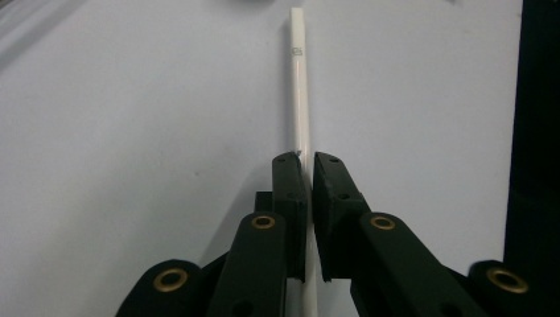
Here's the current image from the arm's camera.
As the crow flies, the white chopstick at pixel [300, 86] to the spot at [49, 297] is 12.9 cm.
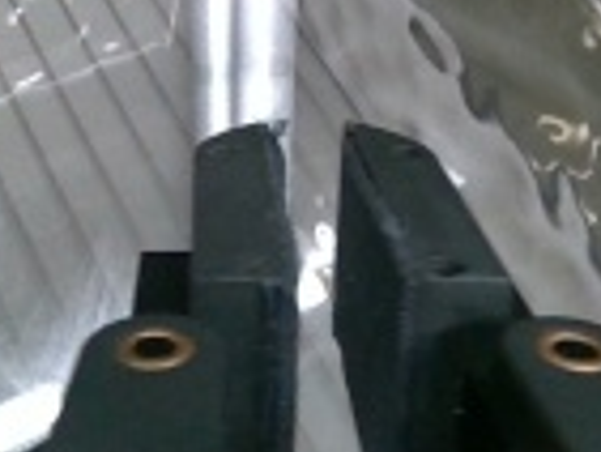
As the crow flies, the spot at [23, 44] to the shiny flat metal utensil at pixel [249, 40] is 5.2 cm.
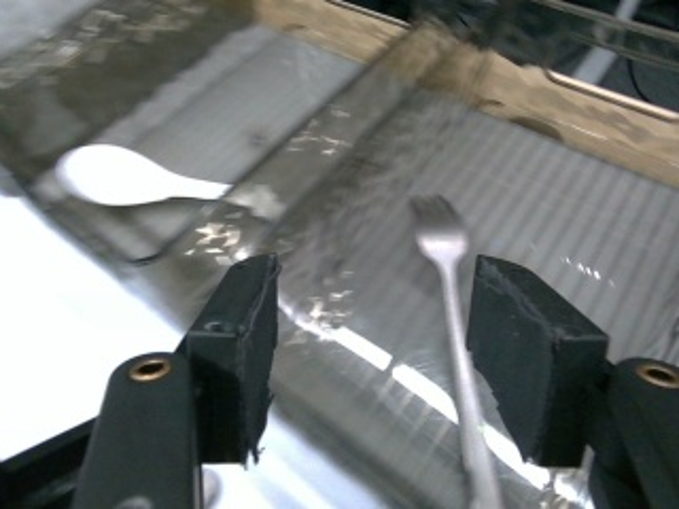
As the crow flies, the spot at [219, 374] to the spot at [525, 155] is 27.5 cm.
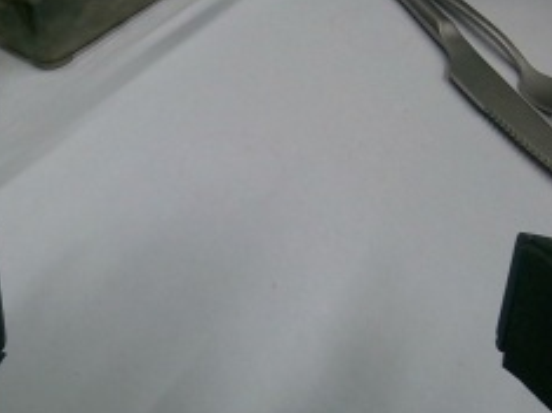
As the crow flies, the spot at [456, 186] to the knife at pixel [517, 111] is 5.4 cm.
